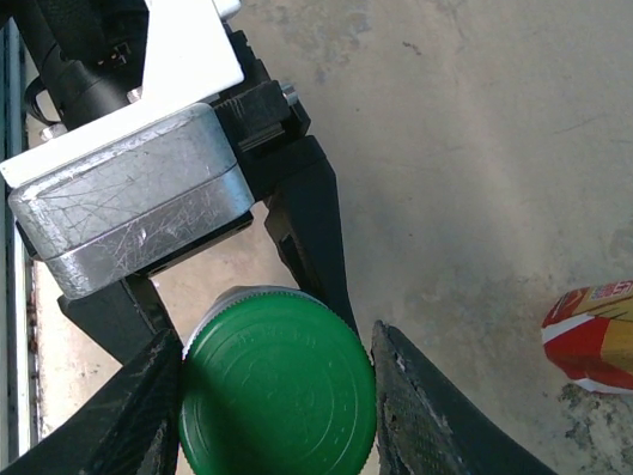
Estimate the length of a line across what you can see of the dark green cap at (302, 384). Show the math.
Real size ≈ 3.7 cm
Edge pixels: (180, 384), (375, 384)
Apparent size = 375 - 180 = 195 px
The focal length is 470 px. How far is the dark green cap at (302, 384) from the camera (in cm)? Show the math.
Distance = focal length * real size / apparent size = 470 * 3.7 / 195 = 8.9 cm
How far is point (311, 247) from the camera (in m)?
0.15
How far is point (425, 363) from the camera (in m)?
0.07
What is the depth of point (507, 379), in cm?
35.4
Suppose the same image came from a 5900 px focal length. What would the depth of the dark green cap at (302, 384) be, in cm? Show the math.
Distance = focal length * real size / apparent size = 5900 * 3.7 / 195 = 111.9 cm
